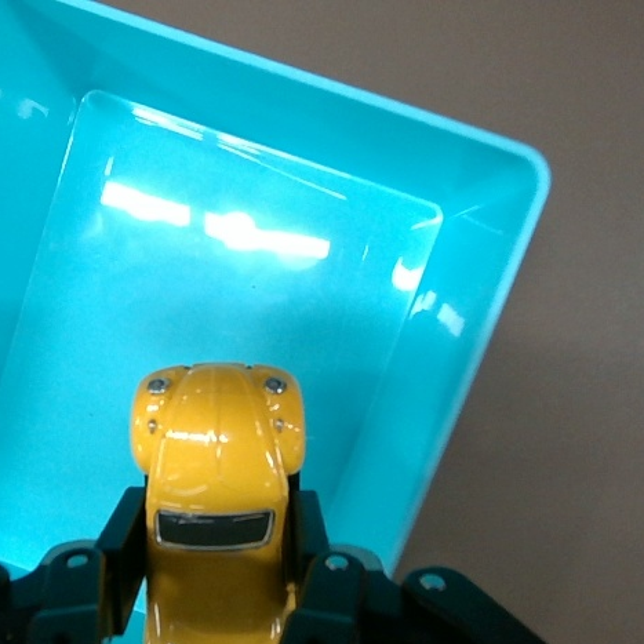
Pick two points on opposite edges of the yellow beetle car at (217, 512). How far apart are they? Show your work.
Physical span: about 3.6 cm
Edges: (146, 512), (286, 512)
Span in the image = 286 - 146 = 140 px
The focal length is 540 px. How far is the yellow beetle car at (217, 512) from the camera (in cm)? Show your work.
Distance = focal length * physical span / span in the image = 540 * 3.6 / 140 = 13.9 cm
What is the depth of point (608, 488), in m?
0.320
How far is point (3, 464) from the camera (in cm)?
34.0
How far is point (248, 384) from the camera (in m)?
0.150
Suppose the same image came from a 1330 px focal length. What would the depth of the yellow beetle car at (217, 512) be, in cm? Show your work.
Distance = focal length * physical span / span in the image = 1330 * 3.6 / 140 = 34.2 cm
